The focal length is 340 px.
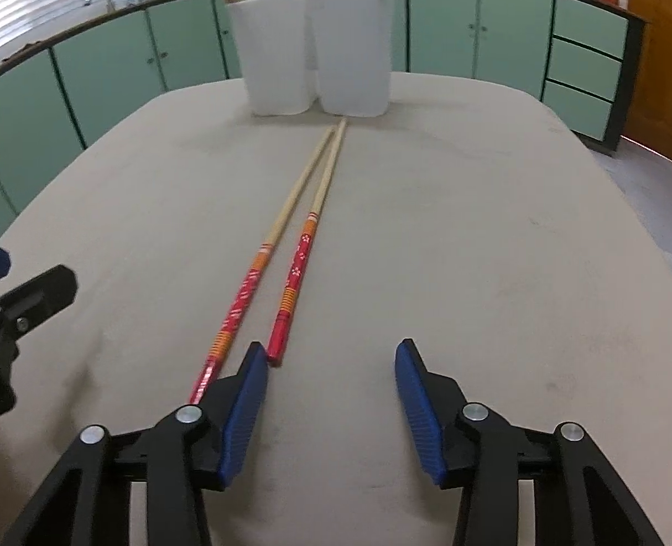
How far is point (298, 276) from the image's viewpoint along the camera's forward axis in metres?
0.156

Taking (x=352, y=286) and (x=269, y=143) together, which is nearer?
(x=352, y=286)

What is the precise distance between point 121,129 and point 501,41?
1.660m

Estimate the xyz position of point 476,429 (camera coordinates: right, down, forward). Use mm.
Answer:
(33, 37, 70)

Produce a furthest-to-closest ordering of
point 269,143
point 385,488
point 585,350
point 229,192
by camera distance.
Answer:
point 269,143
point 229,192
point 585,350
point 385,488

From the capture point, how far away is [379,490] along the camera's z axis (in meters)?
0.094

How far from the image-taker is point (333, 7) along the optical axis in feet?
0.703

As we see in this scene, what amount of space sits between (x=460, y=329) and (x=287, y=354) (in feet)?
0.235

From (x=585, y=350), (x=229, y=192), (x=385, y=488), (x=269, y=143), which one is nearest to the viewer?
(x=385, y=488)

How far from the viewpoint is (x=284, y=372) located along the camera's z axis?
126 mm

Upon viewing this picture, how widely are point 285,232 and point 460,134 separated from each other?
7.03 inches

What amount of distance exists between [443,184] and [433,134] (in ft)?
0.263

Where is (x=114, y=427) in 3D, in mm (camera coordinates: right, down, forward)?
(-91, 65, 108)

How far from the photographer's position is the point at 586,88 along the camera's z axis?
1.115 m

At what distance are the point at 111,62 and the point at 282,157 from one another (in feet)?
4.907

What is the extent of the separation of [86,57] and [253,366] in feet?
5.304

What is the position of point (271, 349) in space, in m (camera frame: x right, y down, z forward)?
(-0.025, 0.030, 0.130)

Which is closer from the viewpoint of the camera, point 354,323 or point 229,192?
point 354,323

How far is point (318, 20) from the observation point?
22.8 cm

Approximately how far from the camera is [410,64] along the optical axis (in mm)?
1562

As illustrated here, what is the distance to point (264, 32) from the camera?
0.787 ft

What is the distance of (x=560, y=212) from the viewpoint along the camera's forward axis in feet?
0.595

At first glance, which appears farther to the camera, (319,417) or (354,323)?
(354,323)
